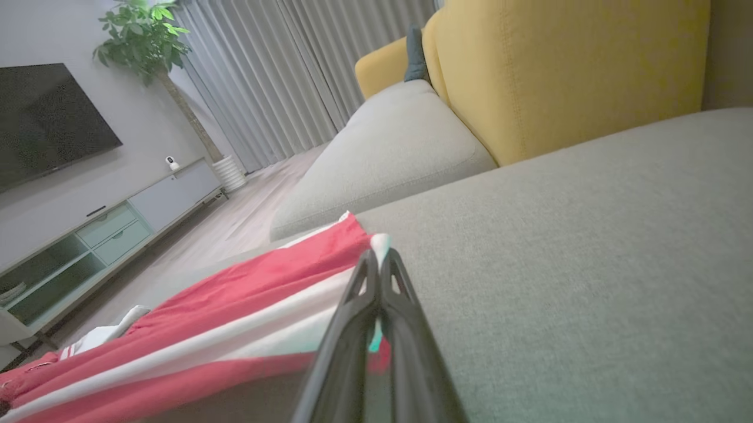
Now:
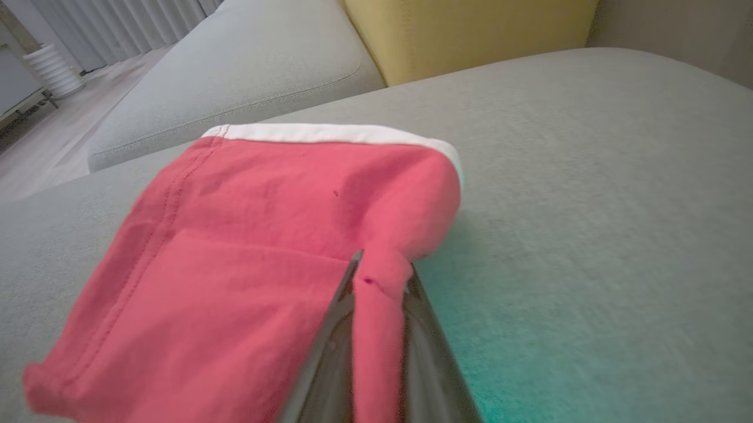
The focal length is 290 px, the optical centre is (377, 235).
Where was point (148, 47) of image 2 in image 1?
[292, 153]
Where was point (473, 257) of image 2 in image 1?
[608, 283]
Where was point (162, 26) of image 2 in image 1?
[302, 137]
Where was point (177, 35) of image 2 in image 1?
[313, 143]
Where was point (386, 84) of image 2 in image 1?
[498, 164]
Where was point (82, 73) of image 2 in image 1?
[246, 174]
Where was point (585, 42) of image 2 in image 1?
[699, 107]
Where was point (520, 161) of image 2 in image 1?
[642, 212]
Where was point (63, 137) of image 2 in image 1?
[232, 219]
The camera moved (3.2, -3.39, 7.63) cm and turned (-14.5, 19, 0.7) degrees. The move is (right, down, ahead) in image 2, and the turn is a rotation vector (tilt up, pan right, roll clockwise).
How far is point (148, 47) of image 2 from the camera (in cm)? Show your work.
Same point in image 1: (292, 153)
Lens distortion: too large to triangulate
Depth by eye ≈ 286.6 cm
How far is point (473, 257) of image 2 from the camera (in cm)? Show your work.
Same point in image 1: (608, 283)
Lens distortion: small
Without the rotation = (608, 283) rotated by (14.5, -19, -0.7) degrees = (479, 205)
Parallax in y = 205 - 257 = -52 px
Pixels from centre = 205 - 235 = -30 px
Depth = (focal length × move down - pixels from centre × move ahead) / parallax = (290 × (-3.39) - (-30) × 7.63) / (-52) = (-983.1 - (-228.9)) / (-52) = -754.2 / (-52) = 14.5 cm
